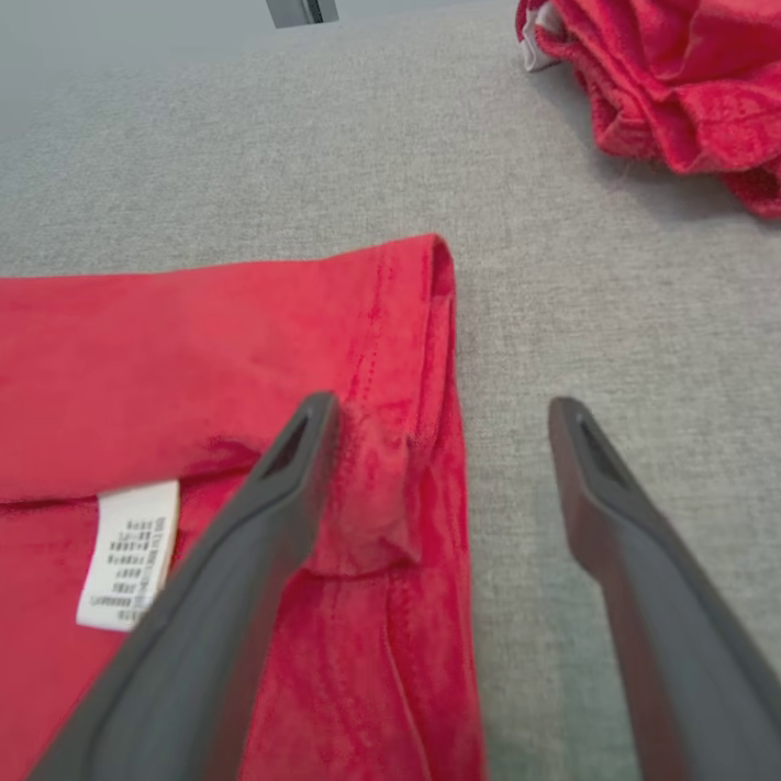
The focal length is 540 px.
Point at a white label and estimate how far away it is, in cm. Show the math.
Location: (136, 534)
Endpoints: (115, 629), (143, 485)
Span in the image = √((143 − 115)² + (629 − 485)²) = 147 px
Actual span ≈ 3.1 cm
Distance from the camera = focal length × actual span ÷ span in the image = 540 × 3.1 ÷ 147 = 11.4 cm
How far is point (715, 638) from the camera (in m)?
0.06
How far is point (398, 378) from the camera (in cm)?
12.8
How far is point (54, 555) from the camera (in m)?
0.13
